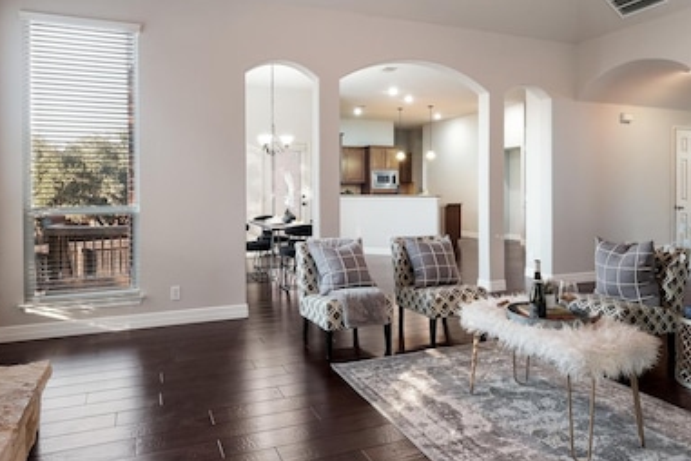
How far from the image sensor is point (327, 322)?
400 cm

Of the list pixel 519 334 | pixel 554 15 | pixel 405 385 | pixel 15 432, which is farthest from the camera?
pixel 554 15

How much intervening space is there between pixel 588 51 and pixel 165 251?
5.84 meters

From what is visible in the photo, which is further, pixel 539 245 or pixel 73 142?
pixel 539 245

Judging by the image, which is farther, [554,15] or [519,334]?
[554,15]

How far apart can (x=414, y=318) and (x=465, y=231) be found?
25.9 feet

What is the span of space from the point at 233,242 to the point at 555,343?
3397mm

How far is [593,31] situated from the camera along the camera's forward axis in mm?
6296

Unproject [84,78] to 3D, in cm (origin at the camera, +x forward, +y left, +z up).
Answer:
(455, 238, 139)

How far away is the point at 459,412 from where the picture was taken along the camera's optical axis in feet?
9.90

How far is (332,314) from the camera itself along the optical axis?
157 inches

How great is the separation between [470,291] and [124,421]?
2.74 meters

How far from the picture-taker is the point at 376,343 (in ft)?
14.4

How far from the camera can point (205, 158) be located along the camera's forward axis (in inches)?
194

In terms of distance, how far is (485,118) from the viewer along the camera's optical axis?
20.9ft

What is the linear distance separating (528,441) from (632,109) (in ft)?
20.7

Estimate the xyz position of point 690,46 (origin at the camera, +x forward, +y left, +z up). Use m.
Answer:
(5.34, -3.78, 2.03)

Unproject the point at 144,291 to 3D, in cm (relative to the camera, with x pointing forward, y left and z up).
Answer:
(486, 190, -56)

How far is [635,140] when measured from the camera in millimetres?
7297

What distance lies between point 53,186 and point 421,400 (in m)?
3.66

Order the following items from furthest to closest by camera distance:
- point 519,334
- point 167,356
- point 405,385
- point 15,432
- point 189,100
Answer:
1. point 189,100
2. point 167,356
3. point 405,385
4. point 519,334
5. point 15,432

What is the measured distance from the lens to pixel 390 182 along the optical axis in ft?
40.9

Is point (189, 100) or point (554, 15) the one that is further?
point (554, 15)
